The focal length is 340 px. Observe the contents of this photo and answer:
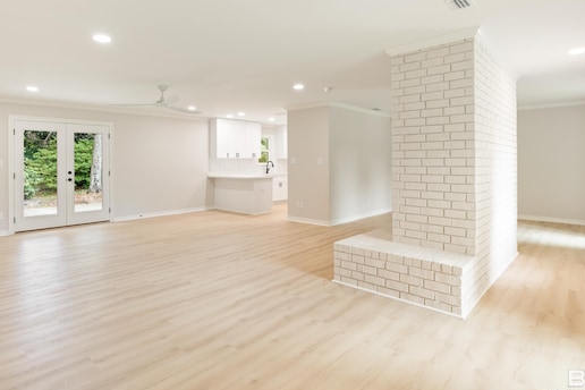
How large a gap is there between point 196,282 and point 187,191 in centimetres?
539

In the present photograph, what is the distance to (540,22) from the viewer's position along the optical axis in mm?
2860

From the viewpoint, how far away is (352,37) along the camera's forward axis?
126 inches

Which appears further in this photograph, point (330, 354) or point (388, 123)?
point (388, 123)

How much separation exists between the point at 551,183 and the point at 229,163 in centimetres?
750

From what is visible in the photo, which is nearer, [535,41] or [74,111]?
[535,41]

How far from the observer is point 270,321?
280 centimetres

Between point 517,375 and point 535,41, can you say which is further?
point 535,41

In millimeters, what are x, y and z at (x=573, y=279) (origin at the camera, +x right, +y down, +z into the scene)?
(3019, 904, 3840)

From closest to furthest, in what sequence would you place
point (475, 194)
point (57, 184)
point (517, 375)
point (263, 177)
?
1. point (517, 375)
2. point (475, 194)
3. point (57, 184)
4. point (263, 177)

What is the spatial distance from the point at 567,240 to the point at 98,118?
882 cm

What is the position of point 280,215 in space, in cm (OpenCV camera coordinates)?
(-30, 49, 809)

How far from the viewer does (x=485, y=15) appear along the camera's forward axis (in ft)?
8.93

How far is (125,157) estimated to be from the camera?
7411 millimetres

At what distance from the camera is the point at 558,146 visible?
6.98m

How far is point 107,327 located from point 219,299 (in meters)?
0.94

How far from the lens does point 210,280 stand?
12.2 feet

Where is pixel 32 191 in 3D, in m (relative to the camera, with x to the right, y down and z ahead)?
(-4.94, -0.08, 6.30)

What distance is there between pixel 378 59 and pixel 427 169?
1.45 meters

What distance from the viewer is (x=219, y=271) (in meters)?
4.02

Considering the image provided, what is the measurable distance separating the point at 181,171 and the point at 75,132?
2.50m

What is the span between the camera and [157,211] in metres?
8.10

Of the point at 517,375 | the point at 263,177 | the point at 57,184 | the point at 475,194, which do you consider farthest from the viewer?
the point at 263,177
